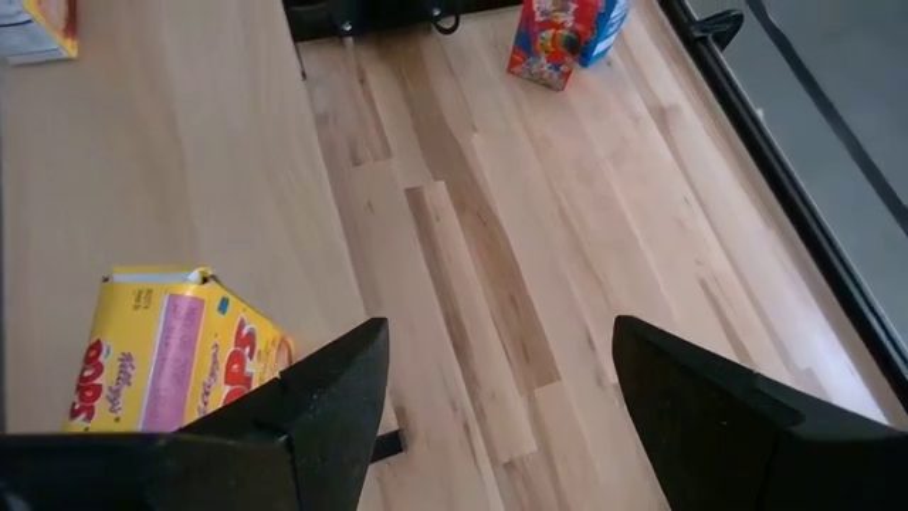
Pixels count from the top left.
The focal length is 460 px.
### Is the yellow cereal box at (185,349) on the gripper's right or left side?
Pretty sure it's left.

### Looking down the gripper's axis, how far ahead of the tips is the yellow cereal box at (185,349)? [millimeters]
Approx. 36 millimeters.

